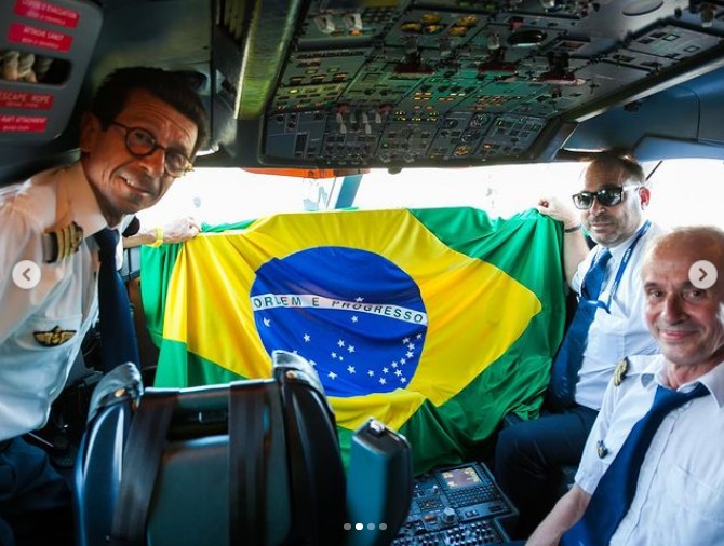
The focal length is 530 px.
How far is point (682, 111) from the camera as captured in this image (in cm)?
235

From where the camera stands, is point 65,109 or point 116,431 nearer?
point 116,431

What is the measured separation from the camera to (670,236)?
142 centimetres

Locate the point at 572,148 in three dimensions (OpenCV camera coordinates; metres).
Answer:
(1.00, -0.60, 2.55)

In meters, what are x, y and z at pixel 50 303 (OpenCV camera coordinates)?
(-0.78, 0.08, 1.33)

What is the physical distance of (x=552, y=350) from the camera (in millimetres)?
2809

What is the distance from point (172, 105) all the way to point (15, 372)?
800mm

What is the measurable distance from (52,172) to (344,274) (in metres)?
1.63

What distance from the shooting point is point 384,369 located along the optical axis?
2.72 m

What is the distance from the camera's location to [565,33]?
1.38 meters

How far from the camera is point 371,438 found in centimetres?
76

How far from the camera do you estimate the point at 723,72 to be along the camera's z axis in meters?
2.11

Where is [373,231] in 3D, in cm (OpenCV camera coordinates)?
(6, -23, 293)

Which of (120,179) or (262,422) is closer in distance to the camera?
(262,422)

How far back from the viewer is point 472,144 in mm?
2236

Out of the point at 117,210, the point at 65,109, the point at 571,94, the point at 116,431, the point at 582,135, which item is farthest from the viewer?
the point at 582,135

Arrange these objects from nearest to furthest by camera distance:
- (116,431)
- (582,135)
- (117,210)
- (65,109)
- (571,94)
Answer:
(116,431) → (65,109) → (117,210) → (571,94) → (582,135)

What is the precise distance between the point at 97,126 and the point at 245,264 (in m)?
1.34

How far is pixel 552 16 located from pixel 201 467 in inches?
48.3

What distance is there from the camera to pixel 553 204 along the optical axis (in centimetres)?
290

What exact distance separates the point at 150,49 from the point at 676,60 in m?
1.48

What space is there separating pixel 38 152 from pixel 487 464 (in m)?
2.25

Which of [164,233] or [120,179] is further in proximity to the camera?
[164,233]
